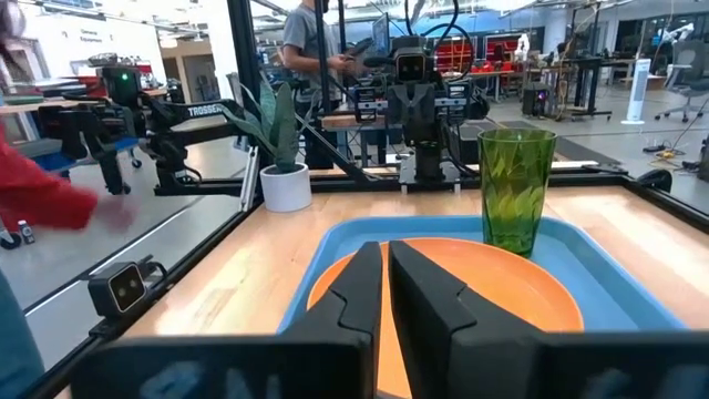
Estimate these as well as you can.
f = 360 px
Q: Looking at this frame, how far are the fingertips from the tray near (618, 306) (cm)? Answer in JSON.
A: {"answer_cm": 37.5}
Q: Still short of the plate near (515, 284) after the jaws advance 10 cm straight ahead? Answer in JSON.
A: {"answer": true}
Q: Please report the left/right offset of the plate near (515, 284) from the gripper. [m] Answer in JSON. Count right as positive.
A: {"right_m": 0.166}
